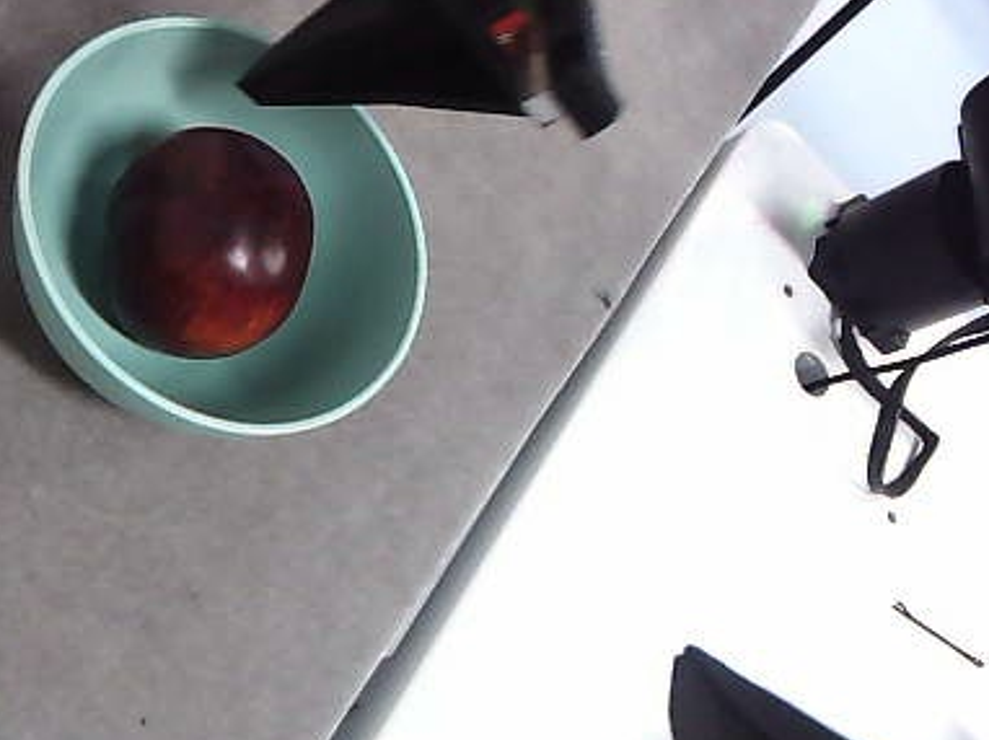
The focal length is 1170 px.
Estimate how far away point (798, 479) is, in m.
0.482
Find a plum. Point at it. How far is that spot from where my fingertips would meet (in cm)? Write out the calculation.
Where the fingertips would meet: at (339, 685), depth ≈ 12.3 cm
Plum: at (211, 213), depth ≈ 31.0 cm
Forward = object depth − fingertip depth = 31.0 − 12.3 = 18.7 cm
Right of the fingertips ≈ -3.3 cm
Down from the fingertips ≈ -8.0 cm
Straight-line distance = √(forward² + right² + down²) = √(18.7² + (-3.3)² + (-8.0)²) = 20.6 cm
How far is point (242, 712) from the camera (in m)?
0.342
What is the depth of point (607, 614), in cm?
41.5
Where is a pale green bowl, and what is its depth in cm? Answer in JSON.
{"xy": [146, 78], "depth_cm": 34.0}
